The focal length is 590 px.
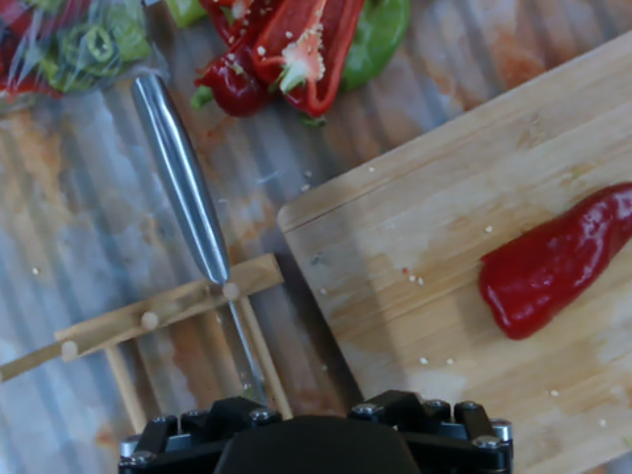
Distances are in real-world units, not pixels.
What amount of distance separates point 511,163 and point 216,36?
0.702 ft

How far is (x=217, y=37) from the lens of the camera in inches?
16.08

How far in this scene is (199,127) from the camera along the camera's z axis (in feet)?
1.345

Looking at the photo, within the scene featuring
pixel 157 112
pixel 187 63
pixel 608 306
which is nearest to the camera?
pixel 157 112

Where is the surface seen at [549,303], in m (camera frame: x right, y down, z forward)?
(0.140, 0.040, 0.357)

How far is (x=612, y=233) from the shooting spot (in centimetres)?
35.8

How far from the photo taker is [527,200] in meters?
0.376

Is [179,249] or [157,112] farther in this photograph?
[179,249]

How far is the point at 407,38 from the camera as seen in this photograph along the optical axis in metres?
0.398

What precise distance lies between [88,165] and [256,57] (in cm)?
15.1

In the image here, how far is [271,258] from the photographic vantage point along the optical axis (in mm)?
395

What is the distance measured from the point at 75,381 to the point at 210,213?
0.616 feet

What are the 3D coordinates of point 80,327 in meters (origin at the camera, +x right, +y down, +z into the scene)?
(-0.158, 0.061, 0.401)

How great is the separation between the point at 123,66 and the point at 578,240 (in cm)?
31.2

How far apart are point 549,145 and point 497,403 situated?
0.548 feet

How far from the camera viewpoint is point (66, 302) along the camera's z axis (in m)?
0.419

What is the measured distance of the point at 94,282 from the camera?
41.7 cm

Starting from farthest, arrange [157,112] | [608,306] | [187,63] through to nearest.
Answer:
[187,63] > [608,306] > [157,112]

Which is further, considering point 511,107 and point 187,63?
point 187,63

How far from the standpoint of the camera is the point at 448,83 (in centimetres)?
39.6

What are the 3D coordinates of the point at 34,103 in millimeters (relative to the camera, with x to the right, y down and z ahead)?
(-193, -91, 412)

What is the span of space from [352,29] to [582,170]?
167 mm

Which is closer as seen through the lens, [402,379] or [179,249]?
[402,379]
